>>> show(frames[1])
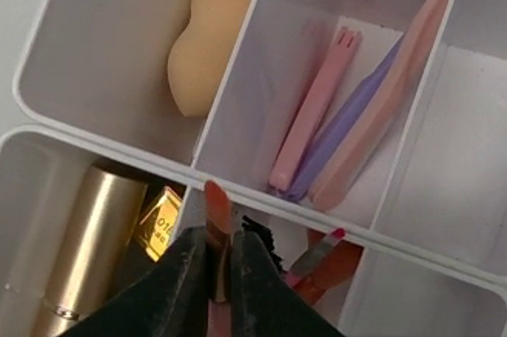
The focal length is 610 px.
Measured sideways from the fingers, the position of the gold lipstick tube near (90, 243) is 4.5 cm left.
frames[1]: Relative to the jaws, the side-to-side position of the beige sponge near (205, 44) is 0.9 cm left.
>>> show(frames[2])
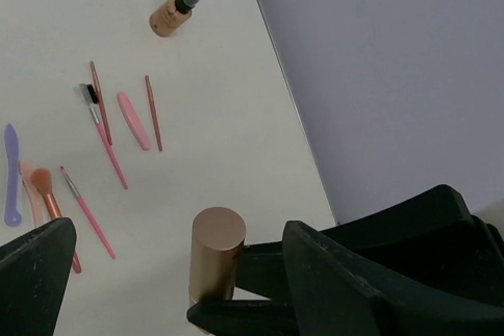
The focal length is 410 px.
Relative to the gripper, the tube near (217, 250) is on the right.
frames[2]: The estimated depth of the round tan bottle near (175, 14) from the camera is 53.0 cm.
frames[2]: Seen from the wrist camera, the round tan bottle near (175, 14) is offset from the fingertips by 2.1 cm left.
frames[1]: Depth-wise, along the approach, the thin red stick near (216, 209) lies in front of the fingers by 0.8 cm.
